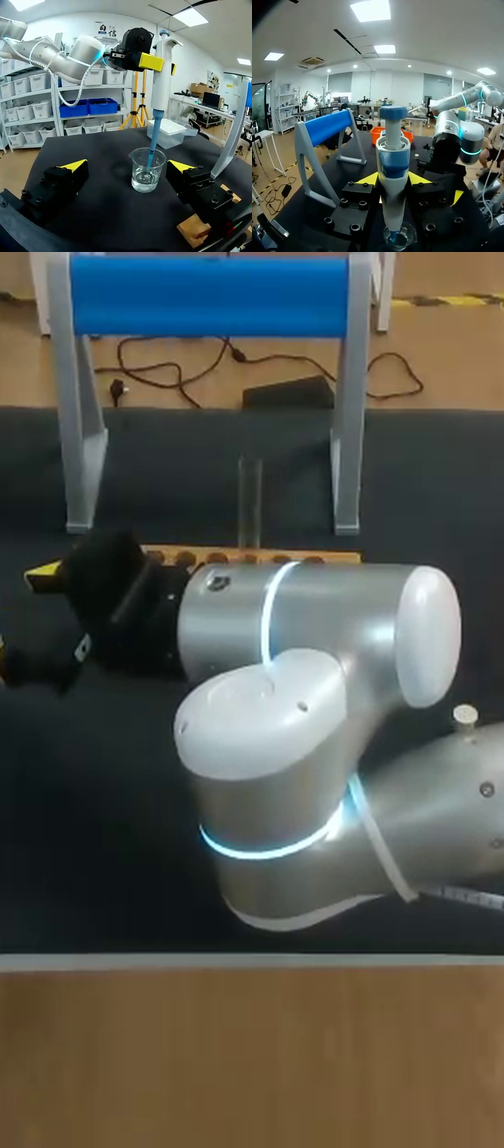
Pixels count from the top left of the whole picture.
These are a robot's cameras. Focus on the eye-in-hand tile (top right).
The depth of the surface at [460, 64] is 2.744 meters.
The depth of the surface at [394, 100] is 5.379 meters.
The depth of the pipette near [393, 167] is 0.080 meters.
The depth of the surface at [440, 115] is 0.415 meters.
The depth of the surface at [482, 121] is 2.197 meters.
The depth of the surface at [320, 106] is 2.641 meters.
